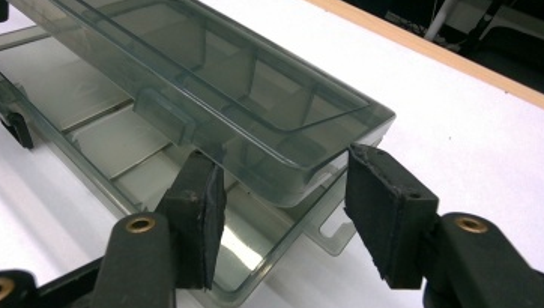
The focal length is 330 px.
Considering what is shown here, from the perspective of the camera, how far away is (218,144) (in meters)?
0.080

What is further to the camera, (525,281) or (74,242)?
(74,242)

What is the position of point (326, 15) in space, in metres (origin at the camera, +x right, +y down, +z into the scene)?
(0.061, -0.156, 0.368)

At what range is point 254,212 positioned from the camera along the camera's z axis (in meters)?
0.181

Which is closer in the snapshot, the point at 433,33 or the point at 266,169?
the point at 266,169

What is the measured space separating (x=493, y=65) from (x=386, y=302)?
0.942 meters

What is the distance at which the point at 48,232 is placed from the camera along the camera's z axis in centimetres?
15.2

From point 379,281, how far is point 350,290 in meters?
0.017

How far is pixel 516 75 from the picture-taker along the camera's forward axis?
859 mm

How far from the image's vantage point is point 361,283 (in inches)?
6.55

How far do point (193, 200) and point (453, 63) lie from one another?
418 millimetres

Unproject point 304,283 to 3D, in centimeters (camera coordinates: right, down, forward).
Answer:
(1.6, 6.3, 16.1)

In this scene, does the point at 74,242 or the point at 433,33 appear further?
the point at 433,33

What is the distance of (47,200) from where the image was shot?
0.162 m

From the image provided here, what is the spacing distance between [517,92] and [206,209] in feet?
1.410

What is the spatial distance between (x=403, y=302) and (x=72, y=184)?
0.182m

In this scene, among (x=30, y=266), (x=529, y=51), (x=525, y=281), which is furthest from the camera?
(x=529, y=51)

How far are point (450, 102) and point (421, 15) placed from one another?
170.0 cm

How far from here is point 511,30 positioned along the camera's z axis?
1.027 m

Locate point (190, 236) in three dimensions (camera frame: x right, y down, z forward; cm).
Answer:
(-1.7, 1.8, 6.9)

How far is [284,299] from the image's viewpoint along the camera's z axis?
0.154 m

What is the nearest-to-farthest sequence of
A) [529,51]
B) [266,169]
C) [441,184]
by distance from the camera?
[266,169] → [441,184] → [529,51]

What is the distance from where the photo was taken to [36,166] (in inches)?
6.84
